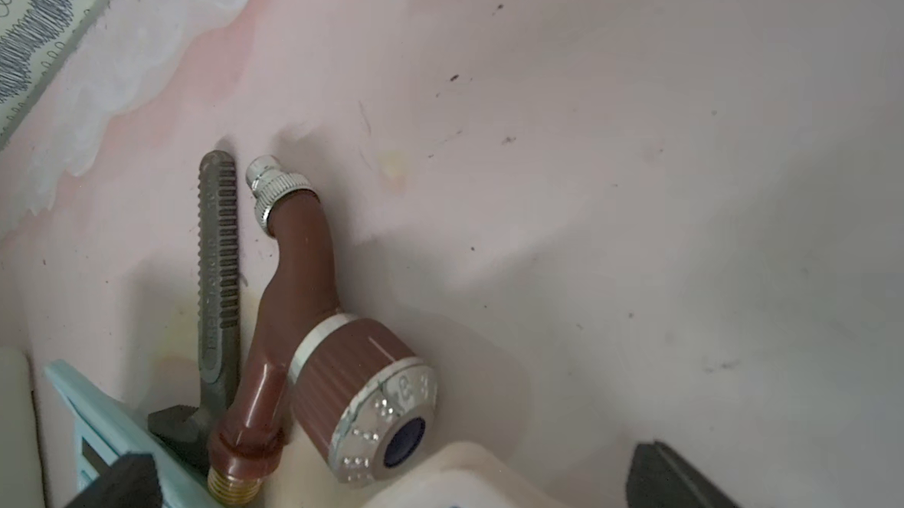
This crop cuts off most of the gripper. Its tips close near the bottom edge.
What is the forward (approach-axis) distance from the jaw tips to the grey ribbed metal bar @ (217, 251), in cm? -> Roughly 12.1 cm.
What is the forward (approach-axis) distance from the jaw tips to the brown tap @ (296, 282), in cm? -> Roughly 7.4 cm.
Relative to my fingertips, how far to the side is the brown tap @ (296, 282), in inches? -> 1.2 in left.
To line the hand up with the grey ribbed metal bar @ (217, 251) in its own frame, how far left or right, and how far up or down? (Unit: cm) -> 7.4 cm left; 3.5 cm down.
